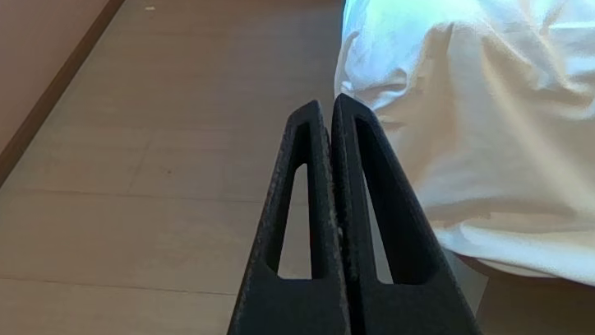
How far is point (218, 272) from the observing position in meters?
0.88

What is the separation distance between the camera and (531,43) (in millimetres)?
413

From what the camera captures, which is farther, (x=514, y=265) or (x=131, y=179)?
(x=131, y=179)

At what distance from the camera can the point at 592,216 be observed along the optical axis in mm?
495

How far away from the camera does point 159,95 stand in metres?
1.17

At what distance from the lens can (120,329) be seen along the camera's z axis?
813mm

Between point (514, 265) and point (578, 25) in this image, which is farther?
point (514, 265)

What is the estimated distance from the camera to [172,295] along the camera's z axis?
84.9cm

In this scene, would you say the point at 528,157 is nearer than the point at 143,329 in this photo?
Yes

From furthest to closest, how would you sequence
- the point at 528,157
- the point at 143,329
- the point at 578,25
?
the point at 143,329
the point at 528,157
the point at 578,25

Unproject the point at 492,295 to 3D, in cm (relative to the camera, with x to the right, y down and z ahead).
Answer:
(28.1, 18.3, 78.9)

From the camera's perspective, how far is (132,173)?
102.2cm

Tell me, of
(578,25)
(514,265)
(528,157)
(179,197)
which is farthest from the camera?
(179,197)

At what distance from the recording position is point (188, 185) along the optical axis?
1001mm

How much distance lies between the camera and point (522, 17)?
410mm

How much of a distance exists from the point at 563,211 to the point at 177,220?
647 mm

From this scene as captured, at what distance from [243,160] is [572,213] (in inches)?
26.05

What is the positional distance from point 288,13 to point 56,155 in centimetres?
68.0

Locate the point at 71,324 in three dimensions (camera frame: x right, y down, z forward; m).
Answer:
(-0.345, 0.240, 0.819)

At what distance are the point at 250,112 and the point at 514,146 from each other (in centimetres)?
75.0

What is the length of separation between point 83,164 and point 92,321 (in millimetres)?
337

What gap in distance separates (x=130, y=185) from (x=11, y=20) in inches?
15.57

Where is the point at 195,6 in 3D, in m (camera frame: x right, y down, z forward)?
(-0.273, -0.431, 1.407)
